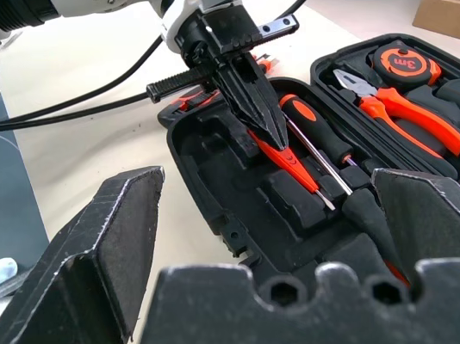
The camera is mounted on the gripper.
What's the screwdriver at (316, 128)'s width? (Unit: cm) Return JSON.
Answer: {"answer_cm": 2.1}
Can you tell how far the orange-and-black utility knife at (382, 104) is from the camera? (Unit: cm) Return JSON.
Answer: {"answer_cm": 29.4}
